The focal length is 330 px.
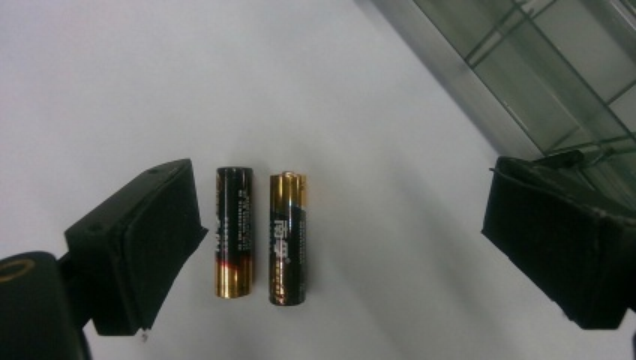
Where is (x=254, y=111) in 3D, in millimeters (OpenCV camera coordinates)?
(-26, -28, 135)

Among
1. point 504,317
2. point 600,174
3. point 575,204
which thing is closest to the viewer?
point 575,204

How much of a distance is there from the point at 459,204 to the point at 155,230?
109mm

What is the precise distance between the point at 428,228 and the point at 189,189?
0.090 m

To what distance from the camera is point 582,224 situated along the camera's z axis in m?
0.063

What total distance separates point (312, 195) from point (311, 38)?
65 mm

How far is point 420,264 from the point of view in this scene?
129 mm

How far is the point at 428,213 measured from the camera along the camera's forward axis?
5.11 inches

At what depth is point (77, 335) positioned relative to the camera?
0.048 metres

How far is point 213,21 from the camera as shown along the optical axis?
13.8 centimetres

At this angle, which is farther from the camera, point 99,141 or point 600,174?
point 99,141

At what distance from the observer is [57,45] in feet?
0.462

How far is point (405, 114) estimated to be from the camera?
0.132 metres

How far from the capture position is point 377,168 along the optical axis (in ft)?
0.432

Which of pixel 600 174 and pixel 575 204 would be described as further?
pixel 600 174

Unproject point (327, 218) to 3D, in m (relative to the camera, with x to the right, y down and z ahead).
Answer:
(0.004, 0.016, 0.132)

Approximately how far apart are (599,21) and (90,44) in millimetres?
212

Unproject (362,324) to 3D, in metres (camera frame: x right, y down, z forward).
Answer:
(0.018, 0.057, 0.129)

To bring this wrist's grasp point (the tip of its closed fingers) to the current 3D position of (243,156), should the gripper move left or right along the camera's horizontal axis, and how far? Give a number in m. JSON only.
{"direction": "left", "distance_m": 0.039}

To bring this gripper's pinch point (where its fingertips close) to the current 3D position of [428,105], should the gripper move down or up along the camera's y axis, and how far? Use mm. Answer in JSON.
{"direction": "up", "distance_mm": 37}

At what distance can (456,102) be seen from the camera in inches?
5.17

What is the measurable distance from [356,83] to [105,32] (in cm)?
11.0

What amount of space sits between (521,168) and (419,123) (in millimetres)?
56

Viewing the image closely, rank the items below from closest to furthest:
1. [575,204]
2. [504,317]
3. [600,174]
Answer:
1. [575,204]
2. [600,174]
3. [504,317]

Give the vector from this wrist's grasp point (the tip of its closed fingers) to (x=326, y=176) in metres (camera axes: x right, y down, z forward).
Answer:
(-0.005, -0.008, 0.020)

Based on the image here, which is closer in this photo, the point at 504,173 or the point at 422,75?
the point at 504,173

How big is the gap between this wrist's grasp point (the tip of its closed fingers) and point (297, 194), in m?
0.019
